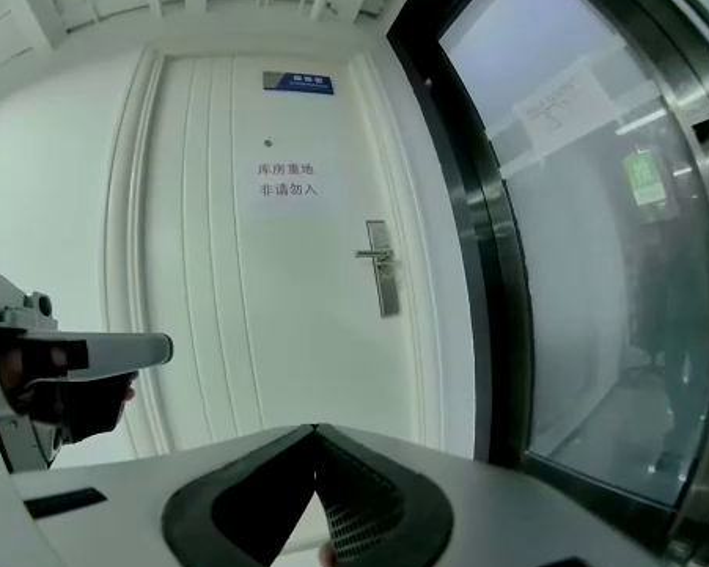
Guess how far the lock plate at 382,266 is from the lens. about 81.7 centimeters
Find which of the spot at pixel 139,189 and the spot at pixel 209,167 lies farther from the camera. the spot at pixel 209,167
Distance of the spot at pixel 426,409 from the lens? about 78.0 centimeters
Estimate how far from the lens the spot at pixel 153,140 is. about 56.7 centimeters
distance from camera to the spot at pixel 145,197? about 53.8 centimeters
